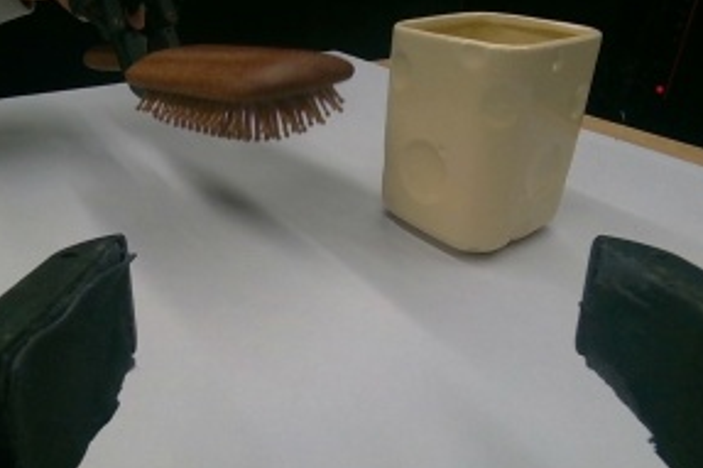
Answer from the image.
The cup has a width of 9.7 cm.
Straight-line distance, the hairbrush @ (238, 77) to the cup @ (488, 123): 11.8 cm.
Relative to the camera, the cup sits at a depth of 23.7 cm.
